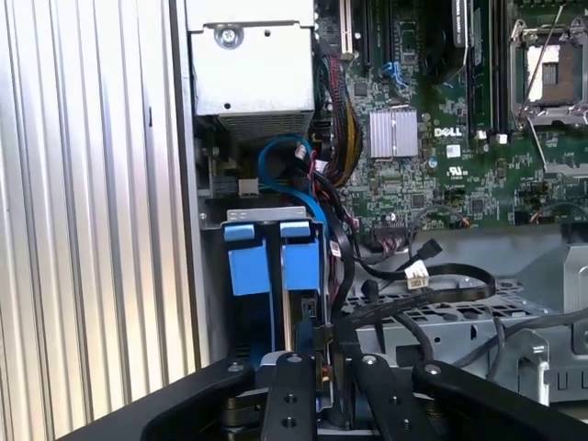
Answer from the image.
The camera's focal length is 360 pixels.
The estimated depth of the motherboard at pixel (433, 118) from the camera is 33.9 centimeters.
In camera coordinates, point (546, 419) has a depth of 8.1 centimeters.
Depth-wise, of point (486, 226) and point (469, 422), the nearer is point (469, 422).
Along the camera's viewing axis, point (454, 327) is 27.3 centimeters out.
